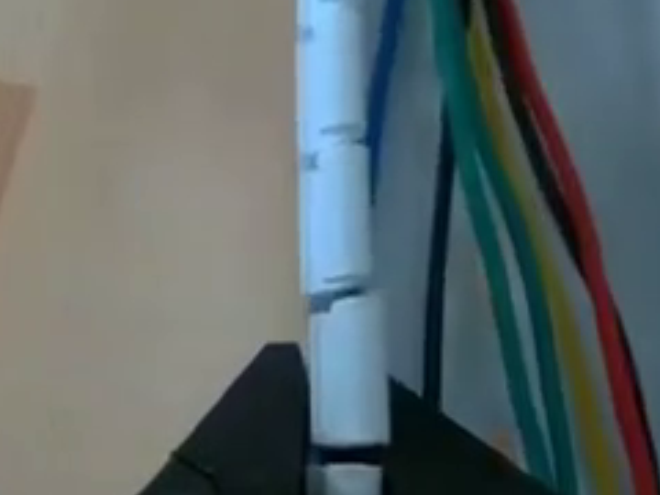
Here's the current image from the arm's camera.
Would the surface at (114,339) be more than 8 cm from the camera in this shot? Yes.
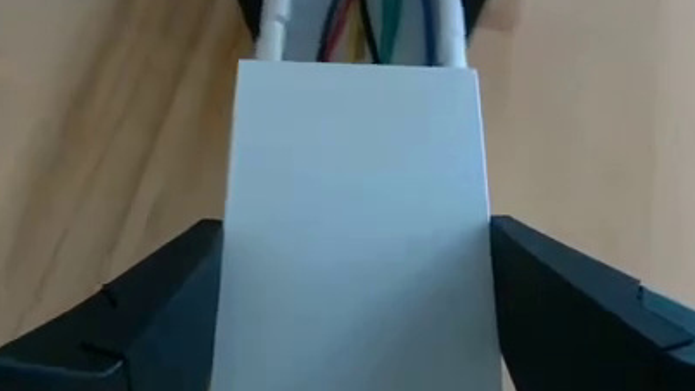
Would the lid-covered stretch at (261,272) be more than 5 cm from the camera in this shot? Yes.
